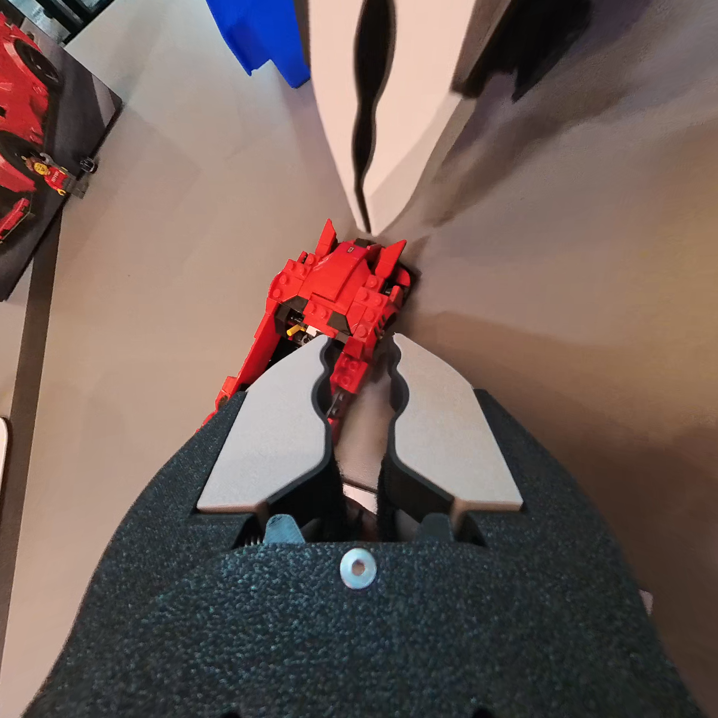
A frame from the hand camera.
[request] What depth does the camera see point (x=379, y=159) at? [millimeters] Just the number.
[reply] 105
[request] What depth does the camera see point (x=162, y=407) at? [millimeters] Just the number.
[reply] 218
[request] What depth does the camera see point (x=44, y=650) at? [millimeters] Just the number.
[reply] 219
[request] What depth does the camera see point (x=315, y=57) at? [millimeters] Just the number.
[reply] 103
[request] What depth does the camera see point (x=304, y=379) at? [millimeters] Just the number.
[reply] 100
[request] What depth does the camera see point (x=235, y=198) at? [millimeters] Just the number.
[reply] 228
